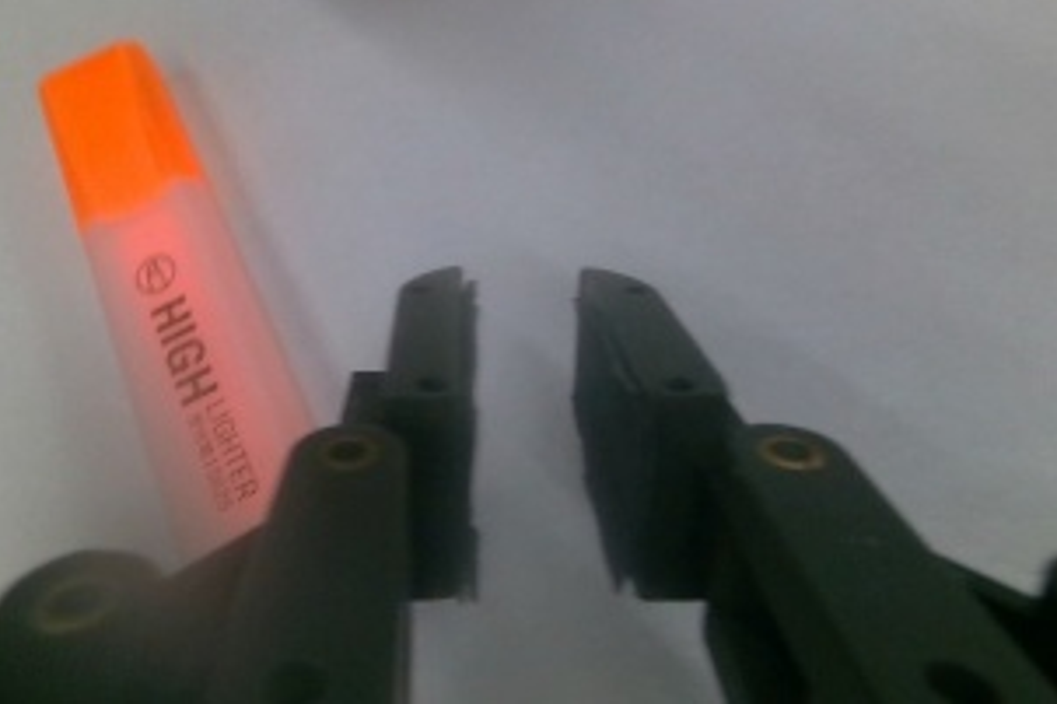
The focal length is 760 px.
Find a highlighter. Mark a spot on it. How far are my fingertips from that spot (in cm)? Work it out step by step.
Where the fingertips would meet: pixel (513, 326), depth ≈ 11.2 cm
Highlighter: pixel (215, 394), depth ≈ 11.6 cm
Ahead = object depth − fingertip depth = 11.6 − 11.2 = 0.4 cm
Right of the fingertips ≈ -4.5 cm
Down from the fingertips ≈ 1.1 cm
Total distance = √(ahead² + right² + down²) = √(0.4² + (-4.5)² + 1.1²) = 4.6 cm
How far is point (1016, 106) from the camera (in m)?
0.14
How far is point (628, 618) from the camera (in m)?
0.11
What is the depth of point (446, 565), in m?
0.08
